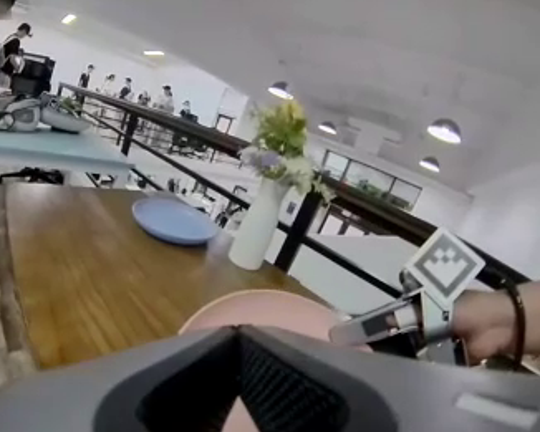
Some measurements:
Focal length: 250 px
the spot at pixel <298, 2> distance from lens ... 3294mm.
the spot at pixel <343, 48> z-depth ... 4090mm.
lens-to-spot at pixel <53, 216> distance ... 450mm.
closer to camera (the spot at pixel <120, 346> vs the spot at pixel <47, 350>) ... The spot at pixel <47, 350>.
